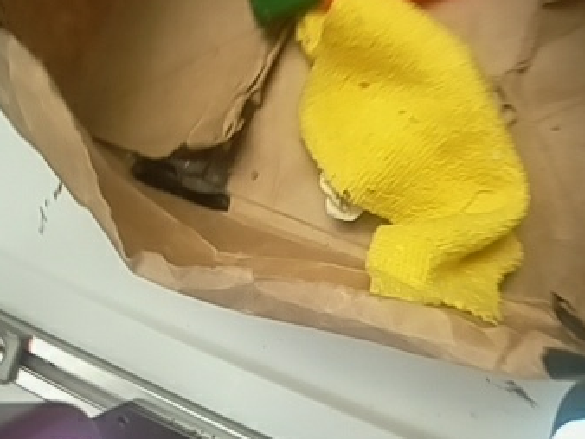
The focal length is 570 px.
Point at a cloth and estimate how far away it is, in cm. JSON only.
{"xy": [417, 140], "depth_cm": 21.6}
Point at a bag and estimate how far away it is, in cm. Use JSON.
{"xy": [33, 92], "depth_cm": 14.6}
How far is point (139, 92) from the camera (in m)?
0.27
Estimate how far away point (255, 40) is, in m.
0.26
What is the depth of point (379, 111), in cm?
21.8
